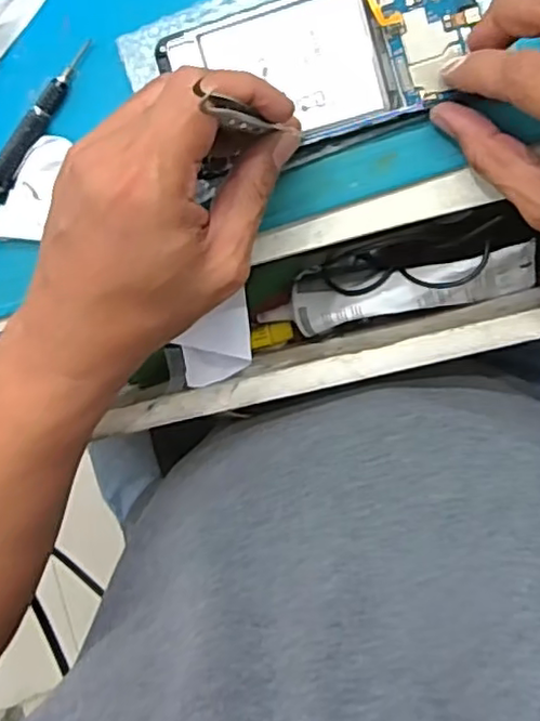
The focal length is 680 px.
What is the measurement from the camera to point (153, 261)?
253 mm

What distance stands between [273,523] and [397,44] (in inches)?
9.22

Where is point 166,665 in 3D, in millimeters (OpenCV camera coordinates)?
(-40, 113, 283)

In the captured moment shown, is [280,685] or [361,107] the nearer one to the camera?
[280,685]

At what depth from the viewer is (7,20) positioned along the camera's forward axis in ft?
1.103

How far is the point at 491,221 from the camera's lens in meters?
0.351

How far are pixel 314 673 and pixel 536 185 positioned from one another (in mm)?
206

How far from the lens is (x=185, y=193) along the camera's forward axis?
9.81 inches

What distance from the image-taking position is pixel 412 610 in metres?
0.280

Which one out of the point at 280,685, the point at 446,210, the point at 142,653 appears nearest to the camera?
the point at 280,685

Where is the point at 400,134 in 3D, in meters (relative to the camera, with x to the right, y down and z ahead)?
(0.065, -0.112, 0.322)

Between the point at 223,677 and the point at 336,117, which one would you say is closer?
the point at 223,677

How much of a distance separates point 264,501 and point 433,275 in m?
0.154

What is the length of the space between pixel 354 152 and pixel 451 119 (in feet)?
0.166

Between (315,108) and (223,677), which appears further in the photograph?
(315,108)

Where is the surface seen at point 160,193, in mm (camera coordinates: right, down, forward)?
(-40, -62, 241)

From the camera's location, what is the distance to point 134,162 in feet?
0.784

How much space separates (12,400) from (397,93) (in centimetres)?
22.5

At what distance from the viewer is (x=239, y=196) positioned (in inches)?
11.05

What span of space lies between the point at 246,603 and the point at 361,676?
0.058 meters

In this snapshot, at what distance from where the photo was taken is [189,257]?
0.264m

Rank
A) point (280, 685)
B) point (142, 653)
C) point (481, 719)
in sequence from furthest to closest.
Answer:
point (142, 653) > point (280, 685) > point (481, 719)

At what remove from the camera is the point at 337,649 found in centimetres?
26.6
